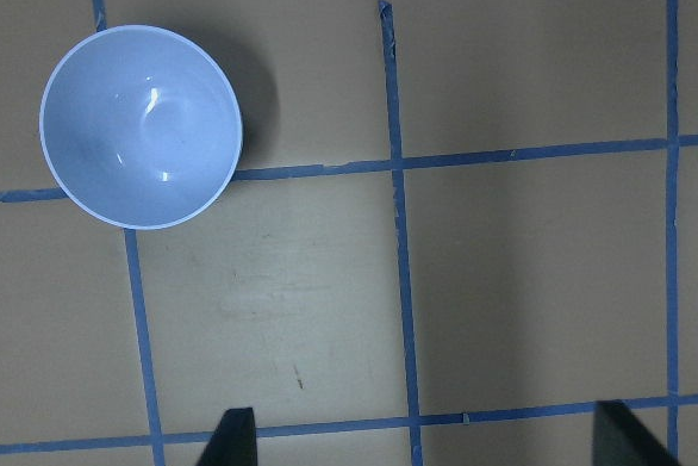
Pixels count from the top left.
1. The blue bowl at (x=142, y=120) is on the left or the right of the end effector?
My answer: left.
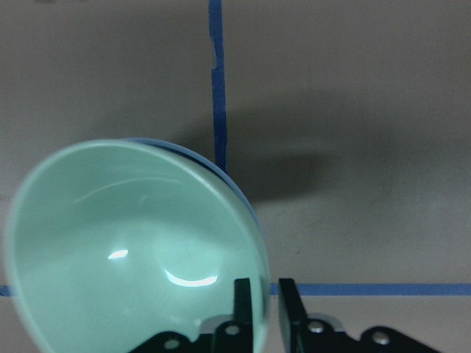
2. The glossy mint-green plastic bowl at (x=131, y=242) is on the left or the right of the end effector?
My answer: left.
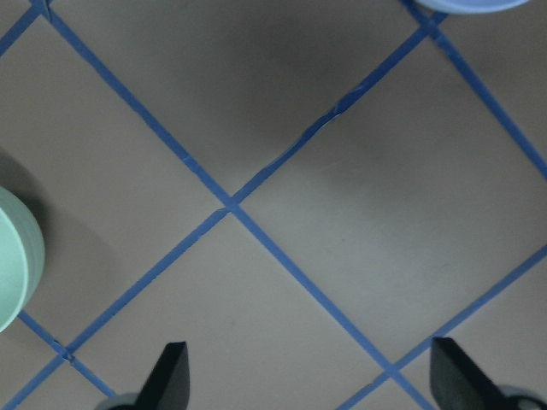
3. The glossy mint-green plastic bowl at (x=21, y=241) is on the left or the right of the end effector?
My answer: left.
